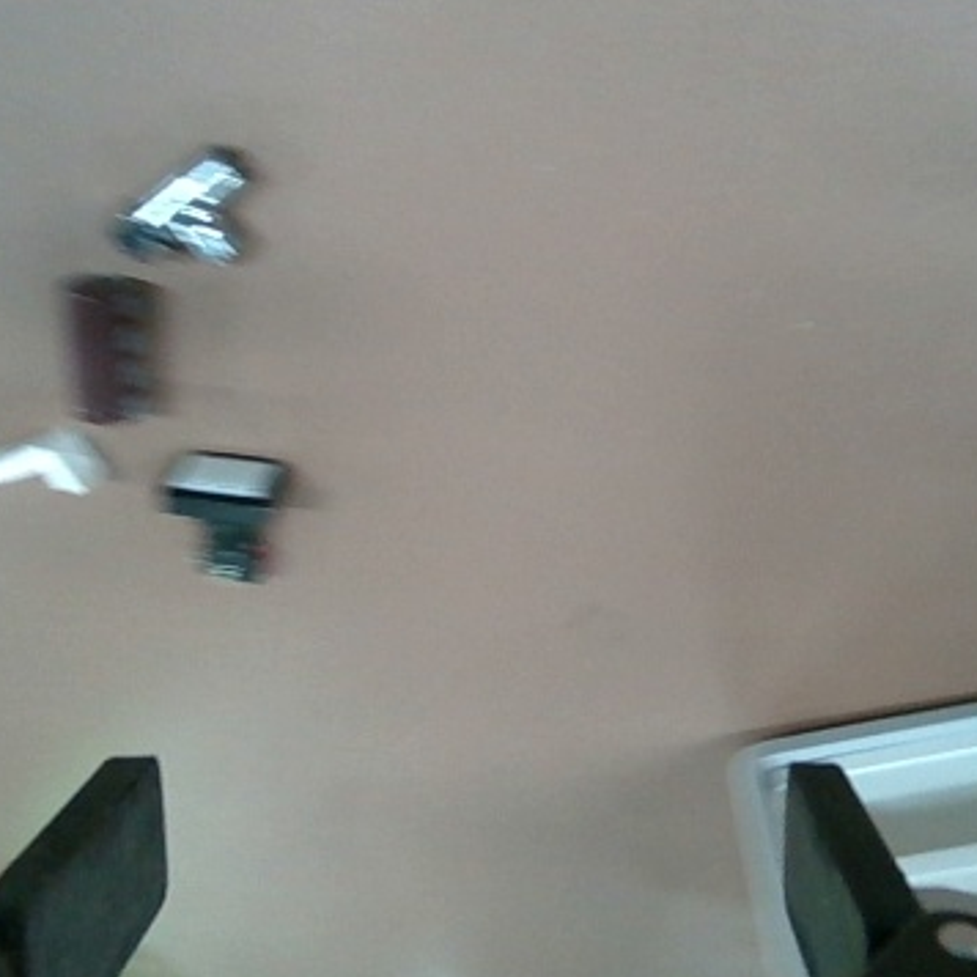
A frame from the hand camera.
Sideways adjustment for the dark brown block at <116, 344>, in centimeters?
Probably 17.2 cm to the left.
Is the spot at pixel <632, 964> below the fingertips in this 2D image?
Yes.
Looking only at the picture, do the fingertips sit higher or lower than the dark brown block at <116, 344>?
The fingertips are lower in the picture.
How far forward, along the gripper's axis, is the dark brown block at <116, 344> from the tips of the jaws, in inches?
Still 11.7 in.
